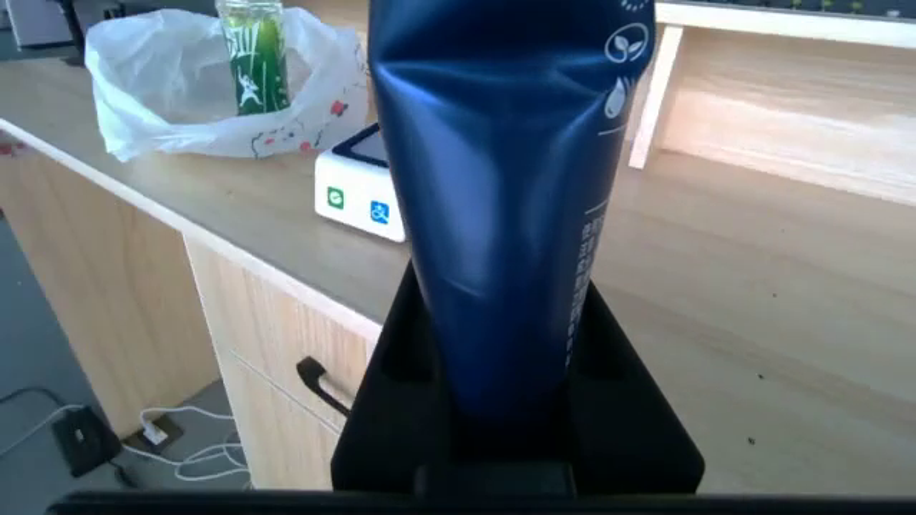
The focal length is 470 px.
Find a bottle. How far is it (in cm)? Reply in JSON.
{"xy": [259, 85], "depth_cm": 54.3}
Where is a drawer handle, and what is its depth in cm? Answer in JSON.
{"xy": [312, 374], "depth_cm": 38.4}
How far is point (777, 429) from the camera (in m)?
0.241
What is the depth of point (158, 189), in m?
0.487
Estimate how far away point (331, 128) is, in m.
0.559
